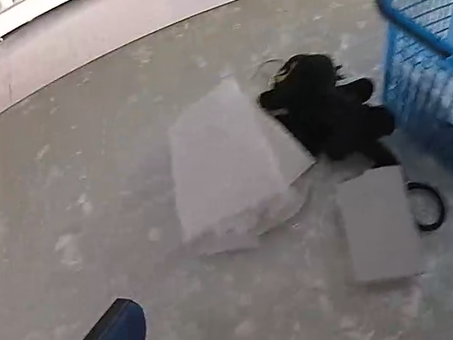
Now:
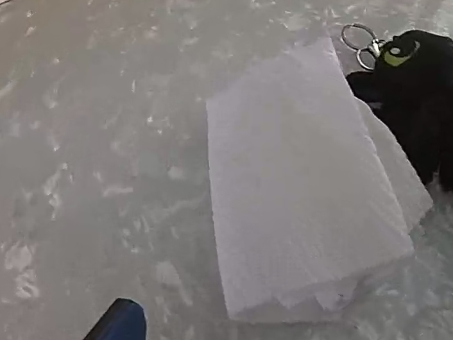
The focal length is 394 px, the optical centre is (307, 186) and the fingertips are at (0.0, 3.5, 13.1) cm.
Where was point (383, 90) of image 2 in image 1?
[288, 102]
